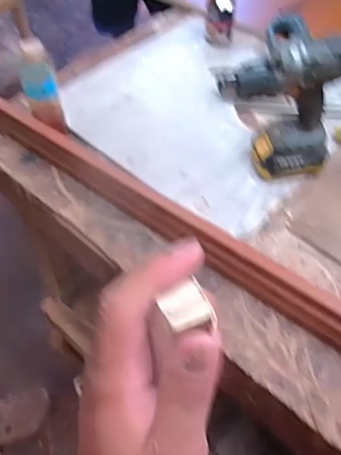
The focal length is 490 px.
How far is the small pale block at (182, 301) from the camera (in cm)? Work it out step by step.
Opposite edges: (185, 280), (212, 327)
Physical span ~ 2.3 cm
Span in the image = sqrt((212 - 185)**2 + (327 - 280)**2) = 54 px
Distance = focal length * physical span / span in the image = 490 * 2.3 / 54 = 20.9 cm
